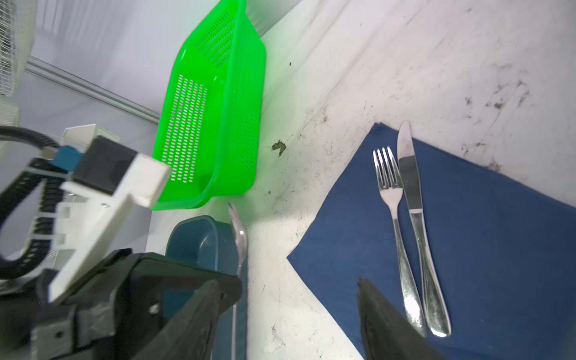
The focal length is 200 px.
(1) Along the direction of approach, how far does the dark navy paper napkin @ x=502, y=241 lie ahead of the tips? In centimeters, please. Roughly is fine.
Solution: 5 centimeters
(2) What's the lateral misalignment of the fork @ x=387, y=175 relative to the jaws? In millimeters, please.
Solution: right: 114 millimeters
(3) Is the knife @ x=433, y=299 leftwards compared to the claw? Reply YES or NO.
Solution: NO
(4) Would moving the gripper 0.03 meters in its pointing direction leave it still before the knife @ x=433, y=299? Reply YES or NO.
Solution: YES
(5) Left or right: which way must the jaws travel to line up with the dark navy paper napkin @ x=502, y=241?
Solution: right
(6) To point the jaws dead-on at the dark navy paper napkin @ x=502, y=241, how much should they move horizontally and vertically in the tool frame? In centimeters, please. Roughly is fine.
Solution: right: 17 centimeters; down: 3 centimeters
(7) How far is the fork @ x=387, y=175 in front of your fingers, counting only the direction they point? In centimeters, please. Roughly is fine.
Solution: 13 centimeters
